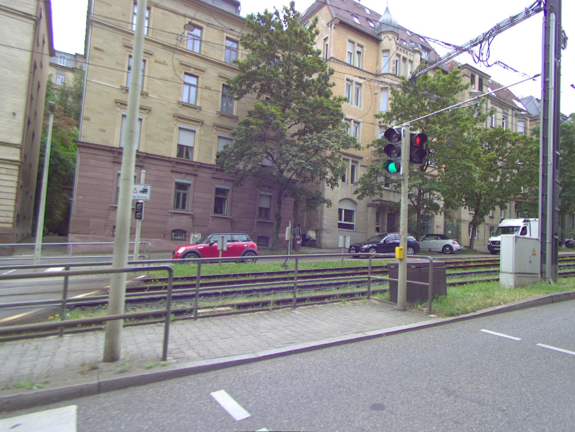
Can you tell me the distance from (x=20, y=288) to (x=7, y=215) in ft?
42.5

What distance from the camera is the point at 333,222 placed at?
29190mm

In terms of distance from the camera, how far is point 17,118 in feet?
59.2

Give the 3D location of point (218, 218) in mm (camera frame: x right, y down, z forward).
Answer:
(-4653, 183, 23601)

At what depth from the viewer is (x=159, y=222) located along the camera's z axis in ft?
71.2

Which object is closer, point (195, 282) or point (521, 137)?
point (195, 282)

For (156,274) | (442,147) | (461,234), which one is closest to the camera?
(156,274)

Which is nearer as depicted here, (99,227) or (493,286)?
(493,286)

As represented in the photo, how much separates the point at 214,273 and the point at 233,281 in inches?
60.6

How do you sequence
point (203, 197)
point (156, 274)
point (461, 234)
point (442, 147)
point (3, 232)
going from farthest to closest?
point (461, 234)
point (442, 147)
point (203, 197)
point (3, 232)
point (156, 274)

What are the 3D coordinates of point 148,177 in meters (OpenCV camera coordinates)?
(-8.54, -2.26, 21.43)

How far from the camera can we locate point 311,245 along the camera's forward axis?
28584mm

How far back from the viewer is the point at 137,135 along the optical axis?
21289 millimetres

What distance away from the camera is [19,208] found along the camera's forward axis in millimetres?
21750

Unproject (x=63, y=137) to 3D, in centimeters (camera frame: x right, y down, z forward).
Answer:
(-2191, -737, 3392)

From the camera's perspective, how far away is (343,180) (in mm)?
30280

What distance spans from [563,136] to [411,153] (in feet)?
125

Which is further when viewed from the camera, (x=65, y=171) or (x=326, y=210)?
(x=65, y=171)

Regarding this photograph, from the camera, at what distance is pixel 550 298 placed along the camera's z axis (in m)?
7.47

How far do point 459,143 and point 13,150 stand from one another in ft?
84.2

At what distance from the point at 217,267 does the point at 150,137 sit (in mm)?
12892

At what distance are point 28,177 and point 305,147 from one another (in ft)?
65.0

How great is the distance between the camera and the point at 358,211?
30.7m
